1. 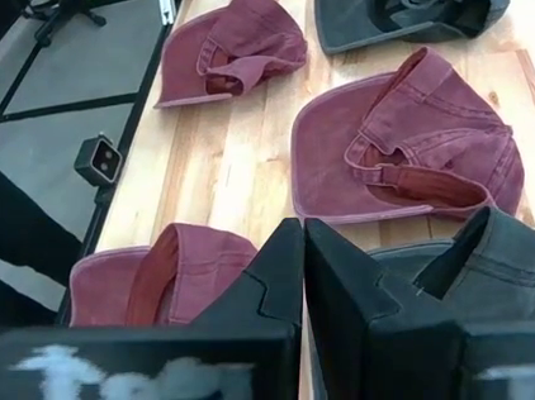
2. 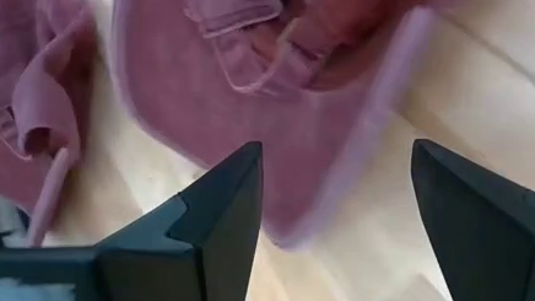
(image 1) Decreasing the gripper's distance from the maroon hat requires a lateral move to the right.
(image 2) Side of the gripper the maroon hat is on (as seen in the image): left
